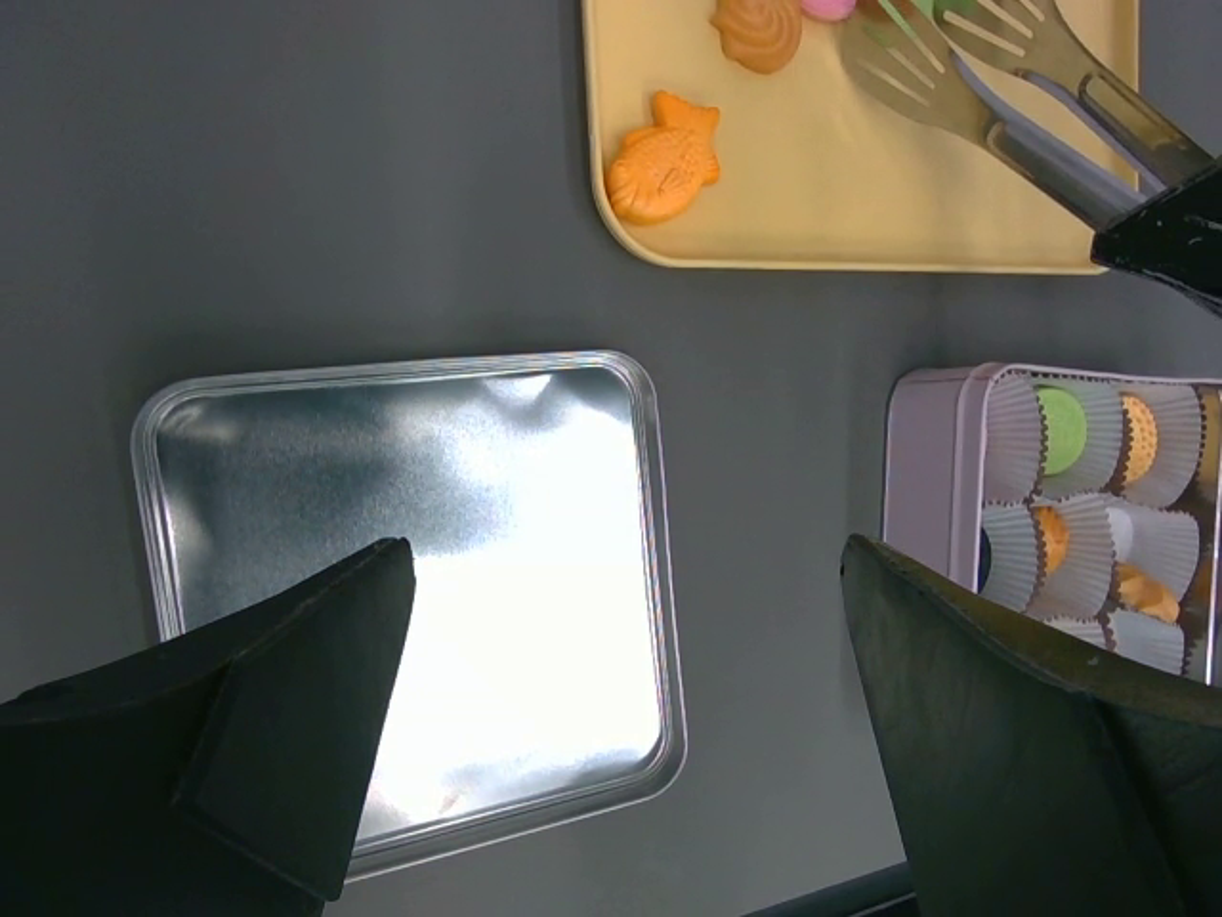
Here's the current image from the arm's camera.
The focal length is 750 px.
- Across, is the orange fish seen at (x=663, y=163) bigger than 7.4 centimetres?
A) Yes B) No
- B
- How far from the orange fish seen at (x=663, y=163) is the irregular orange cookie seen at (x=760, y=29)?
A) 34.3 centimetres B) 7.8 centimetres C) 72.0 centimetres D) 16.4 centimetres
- B
